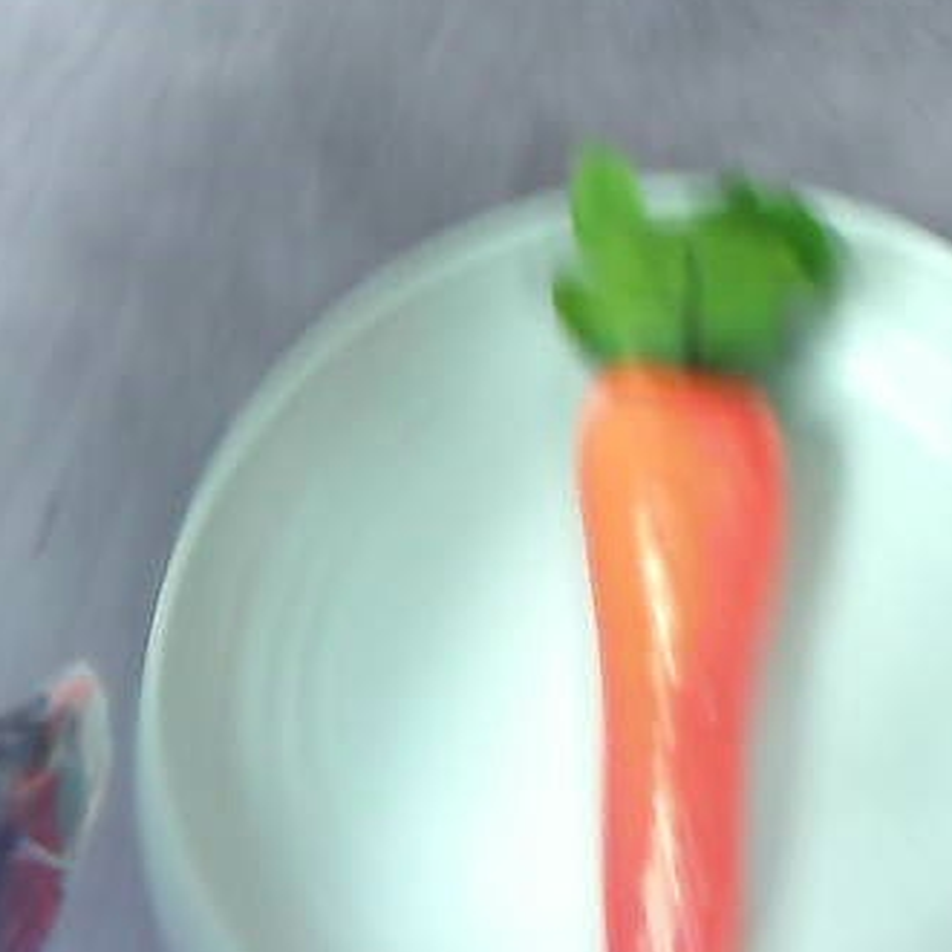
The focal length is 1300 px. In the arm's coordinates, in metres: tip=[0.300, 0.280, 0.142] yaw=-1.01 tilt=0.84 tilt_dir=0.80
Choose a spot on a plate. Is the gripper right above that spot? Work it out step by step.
Plate: at (373, 705)
Where the gripper would land: (703, 864)
Error right in the image ≈ -0.071 m
Error up in the image ≈ 0.037 m
Image right, in the arm's axes = (cos(yaw), sin(yaw)) = (cos(-1.01), sin(-1.01)) = (0.532, -0.847)
Image up, in the arm's axes = (-sin(yaw), cos(yaw)) = (0.847, 0.532)
Move = error right × image right + error up × image up = -0.071 × (0.532, -0.847) + 0.037 × (0.847, 0.532) = (-0.006, 0.080) m
Goal = tip + move = (0.300, 0.280) + (-0.006, 0.080) = (0.294, 0.360) m
Distance to move = √((-0.006)² + 0.080²) = 0.080 m
Lined up (within 0.02 m)? 0.080 ≥ 0.02, so no
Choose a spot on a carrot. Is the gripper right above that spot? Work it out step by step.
Carrot: at (688, 307)
Where the gripper would land: (703, 864)
Error right in the image ≈ 0.005 m
Error up in the image ≈ 0.095 m
Image right, in the arm's axes = (cos(yaw), sin(yaw)) = (cos(-1.01), sin(-1.01)) = (0.532, -0.847)
Image up, in the arm's axes = (-sin(yaw), cos(yaw)) = (0.847, 0.532)
Move = error right × image right + error up × image up = 0.005 × (0.532, -0.847) + 0.095 × (0.847, 0.532) = (0.083, 0.046) m
Goal = tip + move = (0.300, 0.280) + (0.083, 0.046) = (0.383, 0.326) m
Distance to move = √(0.083² + 0.046²) = 0.095 m
Lined up (within 0.02 m)? 0.095 ≥ 0.02, so no
